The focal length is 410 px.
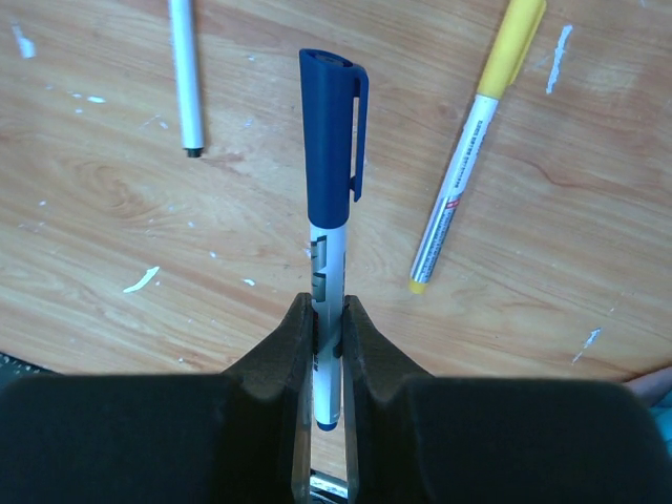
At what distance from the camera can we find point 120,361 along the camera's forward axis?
0.941 feet

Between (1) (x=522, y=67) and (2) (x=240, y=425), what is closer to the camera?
(2) (x=240, y=425)

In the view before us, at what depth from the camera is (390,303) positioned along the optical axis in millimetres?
230

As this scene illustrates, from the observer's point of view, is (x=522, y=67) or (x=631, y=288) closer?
(x=522, y=67)

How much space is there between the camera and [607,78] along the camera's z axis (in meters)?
0.168

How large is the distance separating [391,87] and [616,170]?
0.354ft

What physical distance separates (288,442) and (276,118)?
6.59 inches

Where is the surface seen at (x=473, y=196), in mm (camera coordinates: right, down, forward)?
(68, -25, 197)

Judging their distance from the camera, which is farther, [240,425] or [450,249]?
[450,249]

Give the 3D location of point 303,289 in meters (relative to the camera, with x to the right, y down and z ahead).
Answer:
(-0.017, 0.023, 0.235)

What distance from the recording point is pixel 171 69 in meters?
0.197

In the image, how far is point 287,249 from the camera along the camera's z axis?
0.743ft

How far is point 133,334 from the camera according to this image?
0.273 meters

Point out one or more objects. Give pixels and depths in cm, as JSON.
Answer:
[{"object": "blue-capped pen", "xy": [328, 225], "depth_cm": 10.6}, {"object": "yellow pen", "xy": [469, 156], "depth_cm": 18.0}]

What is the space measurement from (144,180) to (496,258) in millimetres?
193

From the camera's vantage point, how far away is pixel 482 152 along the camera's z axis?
0.188 metres

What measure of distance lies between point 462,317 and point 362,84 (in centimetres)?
16.8

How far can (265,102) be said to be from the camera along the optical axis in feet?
0.643
